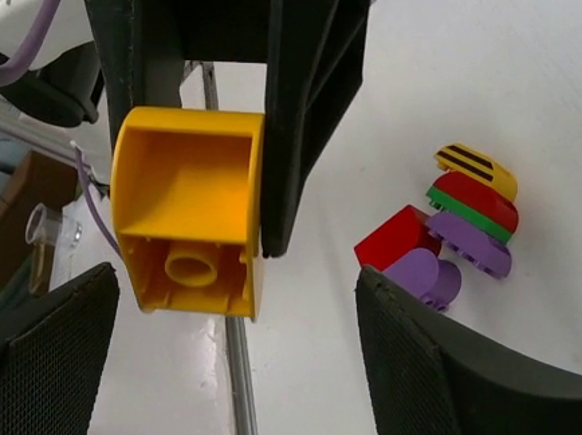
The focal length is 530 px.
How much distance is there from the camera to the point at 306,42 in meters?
0.127

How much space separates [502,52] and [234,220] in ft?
1.374

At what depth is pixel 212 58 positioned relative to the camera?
0.185 meters

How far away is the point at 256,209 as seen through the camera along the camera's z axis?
0.402 ft

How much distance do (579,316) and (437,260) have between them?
0.098m

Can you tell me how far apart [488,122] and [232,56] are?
12.60 inches

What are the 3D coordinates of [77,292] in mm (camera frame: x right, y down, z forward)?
(-49, 17, 117)

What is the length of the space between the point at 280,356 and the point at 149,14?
438 mm

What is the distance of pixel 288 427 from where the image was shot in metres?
0.486

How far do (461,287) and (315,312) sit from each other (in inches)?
6.07

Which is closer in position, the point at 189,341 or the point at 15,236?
the point at 189,341

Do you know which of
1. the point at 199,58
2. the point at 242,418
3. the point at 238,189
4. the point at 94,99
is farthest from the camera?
the point at 242,418

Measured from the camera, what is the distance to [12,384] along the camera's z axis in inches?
3.29

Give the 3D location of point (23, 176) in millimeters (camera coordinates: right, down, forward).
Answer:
(-2058, -320, 3907)

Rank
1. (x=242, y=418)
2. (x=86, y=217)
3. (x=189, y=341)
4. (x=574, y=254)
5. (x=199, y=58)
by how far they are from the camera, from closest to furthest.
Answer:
(x=199, y=58), (x=574, y=254), (x=242, y=418), (x=189, y=341), (x=86, y=217)

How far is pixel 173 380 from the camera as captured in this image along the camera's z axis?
25.69 inches

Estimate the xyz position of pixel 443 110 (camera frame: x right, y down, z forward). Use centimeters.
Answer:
(13.8, -9.7, 48.6)

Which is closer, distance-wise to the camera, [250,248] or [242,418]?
[250,248]

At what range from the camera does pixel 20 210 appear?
404.9 centimetres

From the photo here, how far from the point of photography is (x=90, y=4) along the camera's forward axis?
12.9 cm

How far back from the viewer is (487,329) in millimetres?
382

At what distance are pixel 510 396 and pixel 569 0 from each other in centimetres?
45.7

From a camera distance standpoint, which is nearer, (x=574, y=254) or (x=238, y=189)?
(x=238, y=189)
